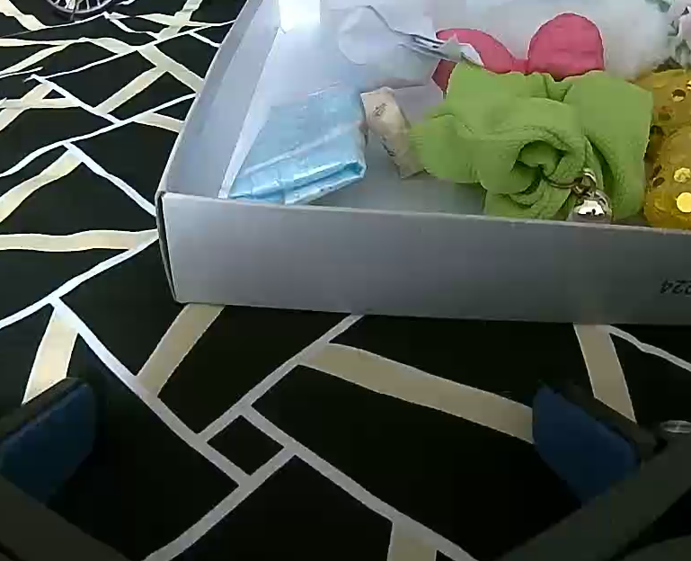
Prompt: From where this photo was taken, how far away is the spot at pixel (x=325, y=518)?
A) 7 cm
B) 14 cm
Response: B)

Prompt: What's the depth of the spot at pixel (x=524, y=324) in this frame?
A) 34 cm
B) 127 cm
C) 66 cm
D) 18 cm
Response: D)

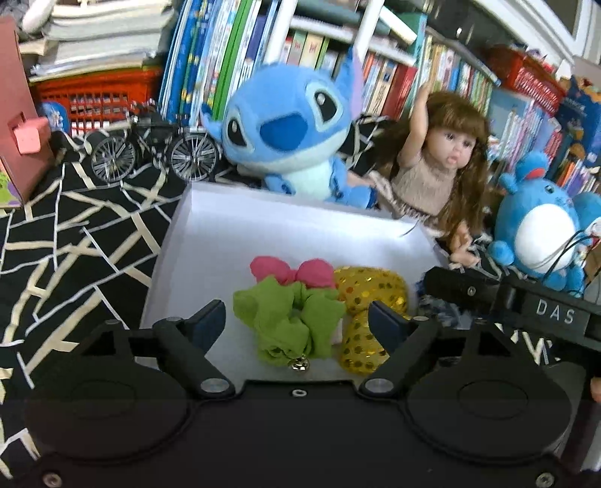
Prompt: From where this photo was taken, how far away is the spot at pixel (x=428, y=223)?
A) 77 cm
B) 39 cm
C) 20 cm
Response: B)

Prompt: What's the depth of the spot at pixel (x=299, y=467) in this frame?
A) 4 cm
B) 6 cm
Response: A)

